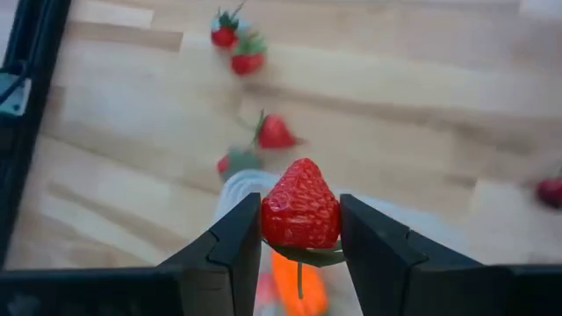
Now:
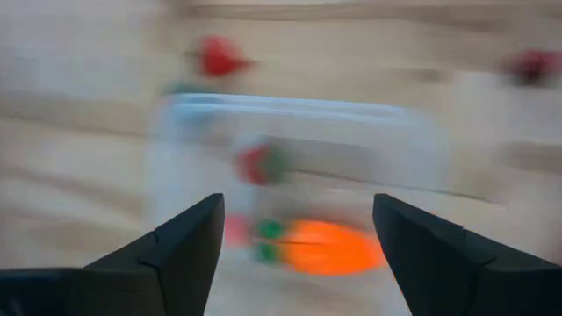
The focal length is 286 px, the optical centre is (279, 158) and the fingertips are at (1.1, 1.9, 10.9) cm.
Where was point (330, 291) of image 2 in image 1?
out of view
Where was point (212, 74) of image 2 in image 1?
[264, 146]
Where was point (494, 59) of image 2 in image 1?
[519, 178]
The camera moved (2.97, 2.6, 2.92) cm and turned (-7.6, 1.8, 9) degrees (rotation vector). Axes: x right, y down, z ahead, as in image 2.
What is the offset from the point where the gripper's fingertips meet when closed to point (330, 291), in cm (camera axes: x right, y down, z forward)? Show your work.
In image 1: out of view, so can't triangulate
Depth ≈ 23.6 cm
Right of the camera = (x - centre x) × depth / focal length = (330 - 279) × 23.6 / 286 = 4.2 cm
Down from the camera = (y - centre y) × depth / focal length = (291 - 158) × 23.6 / 286 = 11.0 cm
From the fingertips = (right, down, depth) - fingertips = (4.2, 11.0, 23.6) - (1.1, 1.9, 10.9) = (3.1, 9.1, 12.7) cm
Between the fingers? no
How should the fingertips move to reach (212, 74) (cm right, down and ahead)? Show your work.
In image 1: (264, 146)
Lens distortion: small
Without the rotation = (264, 146) rotated by (7.6, -1.8, -9) degrees = (250, 111)
Parallax in x = 250 - 212 = 38 px
Pixels from centre = 250 - 279 = -29 px
Depth = (focal length × move right - pixels from centre × move ahead) / parallax = (286 × 2.97 - (-29) × 2.92) / 38 = (849.42 - (-84.68)) / 38 = 934.1 / 38 = 24.6 cm
Right of the camera = (x - centre x) × depth / focal length = (212 - 279) × 24.6 / 286 = -5.8 cm
Down from the camera = (y - centre y) × depth / focal length = (74 - 158) × 24.6 / 286 = -7.2 cm
From the fingertips = (right, down, depth) - fingertips = (-5.8, -7.2, 24.6) - (1.1, 1.9, 10.9) = (-6.9, -9.1, 13.7) cm
Between the fingers? no
